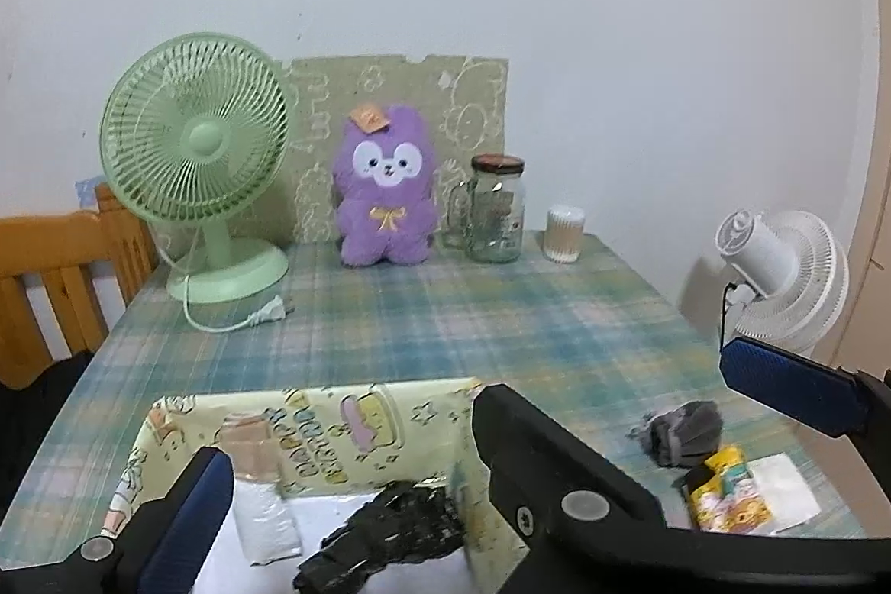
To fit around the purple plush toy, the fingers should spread 129 millimetres.
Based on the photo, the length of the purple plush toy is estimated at 185 millimetres.
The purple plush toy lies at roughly 591 millimetres from the camera.
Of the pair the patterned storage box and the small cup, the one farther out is the small cup.
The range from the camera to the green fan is 414 millimetres.
